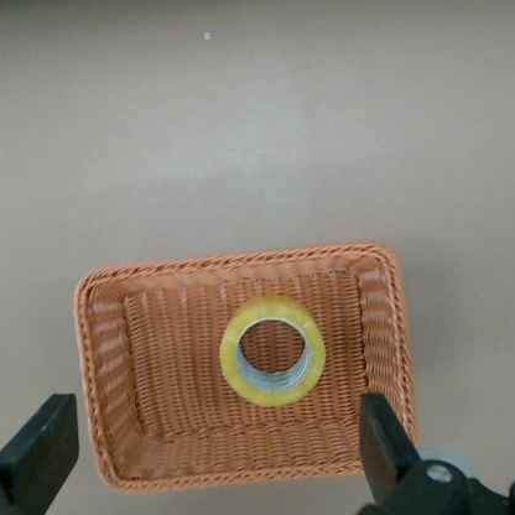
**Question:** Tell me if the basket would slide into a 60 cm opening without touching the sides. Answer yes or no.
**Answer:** Yes.

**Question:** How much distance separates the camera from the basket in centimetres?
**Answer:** 52.6 cm.

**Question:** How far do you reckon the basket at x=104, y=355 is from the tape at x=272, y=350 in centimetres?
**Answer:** 19.0 cm.

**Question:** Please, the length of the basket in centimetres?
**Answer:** 34.5 cm.

